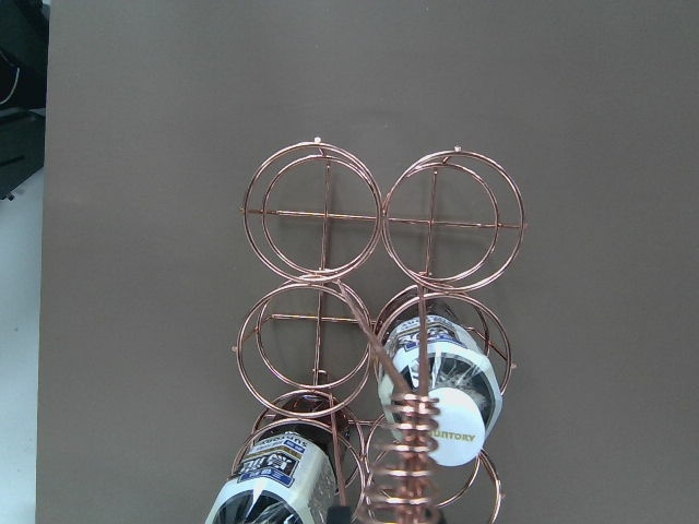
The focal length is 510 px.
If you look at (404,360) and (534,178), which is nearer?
(404,360)

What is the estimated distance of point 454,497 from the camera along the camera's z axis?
0.439 meters

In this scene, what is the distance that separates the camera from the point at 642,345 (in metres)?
0.433

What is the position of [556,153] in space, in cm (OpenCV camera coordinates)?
(17.3, -9.4, 42.6)

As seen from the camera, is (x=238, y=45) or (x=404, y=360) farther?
(x=238, y=45)

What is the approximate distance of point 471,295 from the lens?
17.01 inches

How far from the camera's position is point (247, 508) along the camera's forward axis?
0.890 feet

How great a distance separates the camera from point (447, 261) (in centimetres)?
43.2

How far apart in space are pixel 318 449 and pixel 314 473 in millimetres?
29

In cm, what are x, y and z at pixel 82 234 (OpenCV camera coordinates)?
(-22.7, -2.6, 43.1)

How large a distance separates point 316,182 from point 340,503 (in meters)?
0.250

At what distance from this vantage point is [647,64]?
16.60 inches

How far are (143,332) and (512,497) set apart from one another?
35.0cm

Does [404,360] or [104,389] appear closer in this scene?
[404,360]

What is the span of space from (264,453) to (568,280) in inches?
11.24

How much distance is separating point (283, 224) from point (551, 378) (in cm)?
26.4

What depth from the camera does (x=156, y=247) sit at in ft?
1.417

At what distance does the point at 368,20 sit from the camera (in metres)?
0.421

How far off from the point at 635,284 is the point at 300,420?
300mm

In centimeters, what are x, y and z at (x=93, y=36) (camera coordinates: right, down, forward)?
(-21.4, -19.1, 42.3)

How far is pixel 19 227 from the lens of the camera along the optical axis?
53.0 cm
